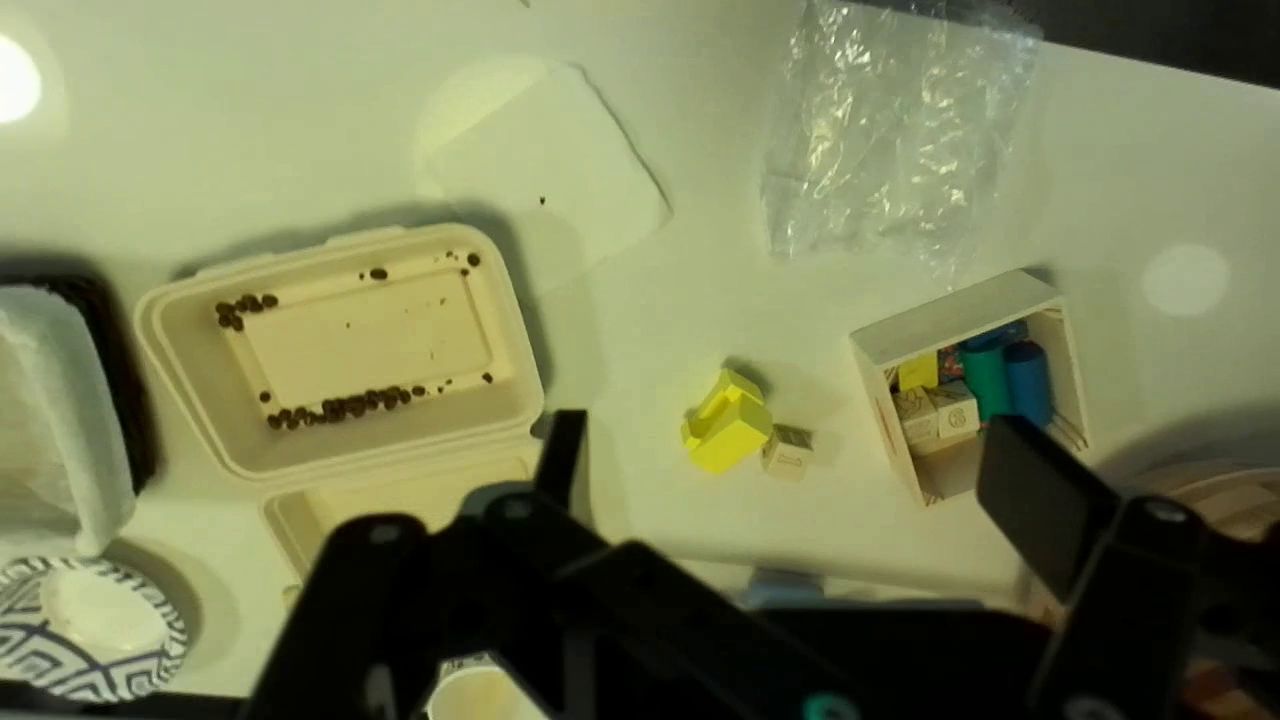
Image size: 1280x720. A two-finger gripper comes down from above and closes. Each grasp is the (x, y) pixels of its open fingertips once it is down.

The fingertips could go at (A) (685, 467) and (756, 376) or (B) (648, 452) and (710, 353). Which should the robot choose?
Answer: A

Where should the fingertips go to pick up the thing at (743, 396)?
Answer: [[685, 464], [770, 388]]

